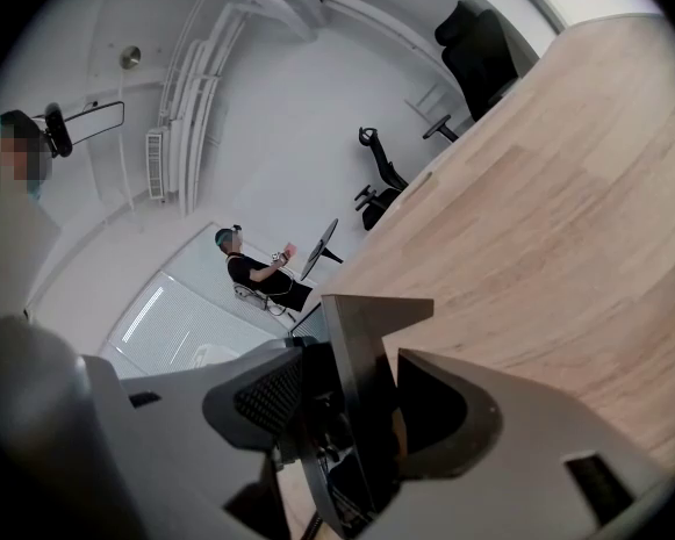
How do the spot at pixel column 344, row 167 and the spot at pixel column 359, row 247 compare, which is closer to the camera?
the spot at pixel column 359, row 247

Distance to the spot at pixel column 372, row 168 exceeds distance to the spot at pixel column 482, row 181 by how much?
about 153.8 centimetres

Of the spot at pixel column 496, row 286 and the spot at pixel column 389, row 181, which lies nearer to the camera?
the spot at pixel column 496, row 286

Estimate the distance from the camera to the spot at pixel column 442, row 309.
about 16.3 centimetres

